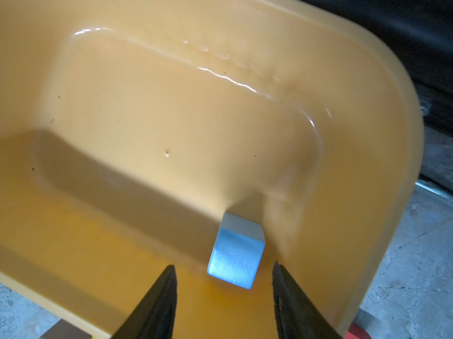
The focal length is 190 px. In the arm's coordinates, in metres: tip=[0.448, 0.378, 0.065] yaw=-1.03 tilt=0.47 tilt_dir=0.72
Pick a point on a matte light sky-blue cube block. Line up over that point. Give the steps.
Matte light sky-blue cube block: pixel (239, 246)
Spot straight below the gripper: (224, 257)
Gap right in the picture ≈ 0.010 m
Gap up in the picture ≈ 0.007 m
Picture right, in the arm's axes = (cos(yaw), sin(yaw)) = (cos(-1.03), sin(-1.03)) = (0.515, -0.857)
Picture up, in the arm's axes = (-sin(yaw), cos(yaw)) = (0.857, 0.515)
Move = gap right × picture right + gap up × picture up = 0.010 × (0.515, -0.857) + 0.007 × (0.857, 0.515) = (0.011, -0.005) m
New position = tip + move = (0.448, 0.378) + (0.011, -0.005) = (0.459, 0.373) m
Length of the move = √(0.011² + (-0.005)²) = 0.012 m
Lined up already (within 0.02 m)? 0.012 < 0.02, so yes
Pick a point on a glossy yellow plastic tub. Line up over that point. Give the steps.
Glossy yellow plastic tub: pixel (133, 118)
Spot straight below the gripper: (224, 257)
Gap right in the picture ≈ -0.074 m
Gap up in the picture ≈ 0.087 m
Picture right, in the arm's axes = (cos(yaw), sin(yaw)) = (cos(-1.03), sin(-1.03)) = (0.515, -0.857)
Picture up, in the arm's axes = (-sin(yaw), cos(yaw)) = (0.857, 0.515)
Move = gap right × picture right + gap up × picture up = -0.074 × (0.515, -0.857) + 0.087 × (0.857, 0.515) = (0.036, 0.108) m
New position = tip + move = (0.448, 0.378) + (0.036, 0.108) = (0.484, 0.486) m
Length of the move = √(0.036² + 0.108²) = 0.114 m
Lined up already (within 0.02 m)? 0.114 ≥ 0.02, so no
